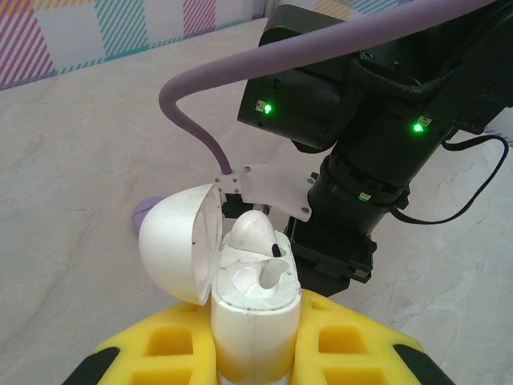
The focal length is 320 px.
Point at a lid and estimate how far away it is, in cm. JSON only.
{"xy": [180, 232], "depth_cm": 6.5}
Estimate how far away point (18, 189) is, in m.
0.336
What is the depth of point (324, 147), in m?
0.192
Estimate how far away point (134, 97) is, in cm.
47.2
